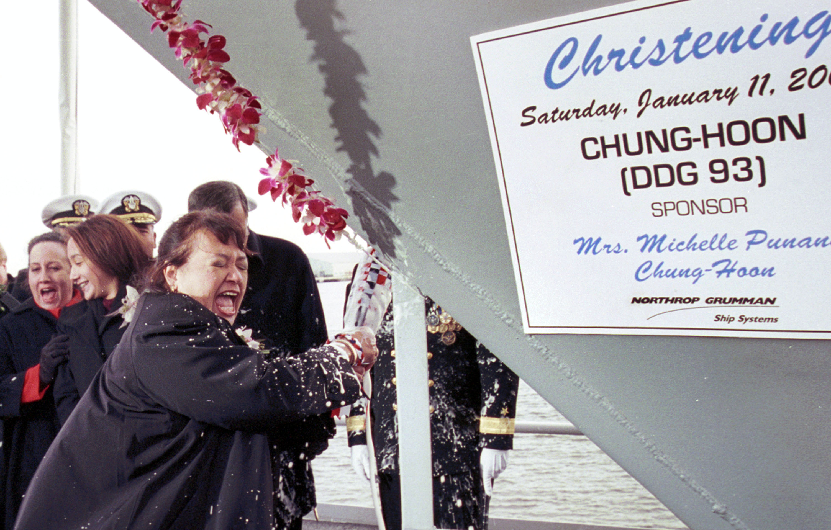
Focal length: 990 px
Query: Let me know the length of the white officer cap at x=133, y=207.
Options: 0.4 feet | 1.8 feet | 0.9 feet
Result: 0.9 feet
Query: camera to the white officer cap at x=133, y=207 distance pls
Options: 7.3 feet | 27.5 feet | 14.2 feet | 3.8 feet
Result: 14.2 feet
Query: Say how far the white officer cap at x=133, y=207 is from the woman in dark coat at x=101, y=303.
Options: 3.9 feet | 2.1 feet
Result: 2.1 feet
